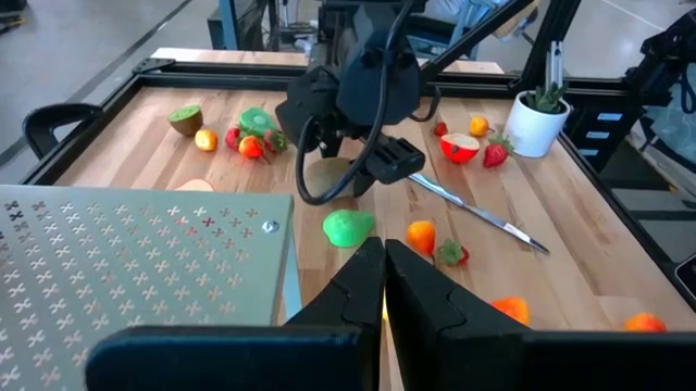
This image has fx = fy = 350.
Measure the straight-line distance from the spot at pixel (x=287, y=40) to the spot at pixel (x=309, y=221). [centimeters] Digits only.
253.6
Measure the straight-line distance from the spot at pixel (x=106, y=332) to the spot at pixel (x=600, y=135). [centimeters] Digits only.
85.2
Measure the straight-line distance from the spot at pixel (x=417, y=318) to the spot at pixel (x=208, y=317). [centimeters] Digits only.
12.7
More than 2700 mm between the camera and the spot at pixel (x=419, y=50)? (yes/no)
no
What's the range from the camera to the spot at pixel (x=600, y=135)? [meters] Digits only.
0.709
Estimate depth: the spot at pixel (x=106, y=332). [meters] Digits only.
0.157
